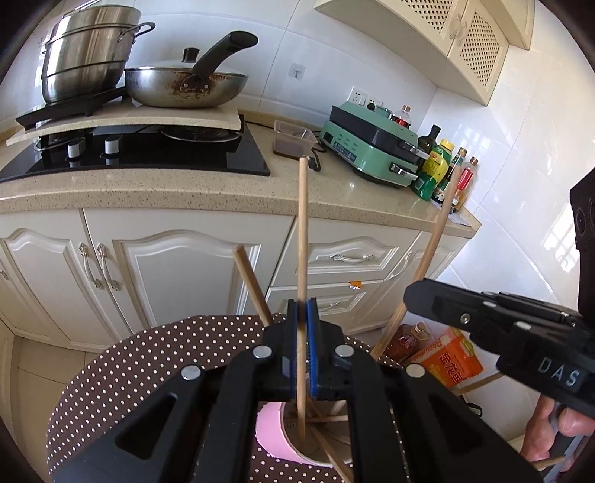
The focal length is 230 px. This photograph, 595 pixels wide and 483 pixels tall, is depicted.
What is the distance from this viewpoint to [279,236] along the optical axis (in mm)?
440

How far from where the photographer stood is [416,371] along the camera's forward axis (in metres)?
0.063

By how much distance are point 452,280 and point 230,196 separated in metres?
0.960

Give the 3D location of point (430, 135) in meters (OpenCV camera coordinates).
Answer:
(0.485, -0.423, 0.676)

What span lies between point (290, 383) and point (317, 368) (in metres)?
0.011

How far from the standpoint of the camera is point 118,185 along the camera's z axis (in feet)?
0.858

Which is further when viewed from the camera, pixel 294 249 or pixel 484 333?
pixel 294 249

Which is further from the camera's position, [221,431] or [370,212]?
[370,212]

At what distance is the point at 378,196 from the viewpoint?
1.783 feet

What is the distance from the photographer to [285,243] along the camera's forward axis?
0.465 meters

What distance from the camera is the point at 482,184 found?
70.1 centimetres

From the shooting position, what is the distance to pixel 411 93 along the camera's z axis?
81.7 cm

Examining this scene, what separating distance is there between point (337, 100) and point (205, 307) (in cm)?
88.5

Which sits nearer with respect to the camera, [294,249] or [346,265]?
[294,249]

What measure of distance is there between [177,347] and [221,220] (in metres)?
0.220

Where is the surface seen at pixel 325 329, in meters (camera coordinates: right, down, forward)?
(0.011, 0.035, 0.095)

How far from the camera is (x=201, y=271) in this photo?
1.457ft

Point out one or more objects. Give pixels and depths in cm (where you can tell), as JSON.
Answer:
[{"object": "dotted table", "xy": [149, 364], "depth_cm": 19.1}, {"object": "steel pot", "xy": [86, 48]}, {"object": "green appliance", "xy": [372, 145], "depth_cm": 54.3}, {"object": "upright wooden chopstick", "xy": [303, 230]}, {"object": "wok", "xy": [186, 85], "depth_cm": 30.1}, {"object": "cup", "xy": [273, 435]}]
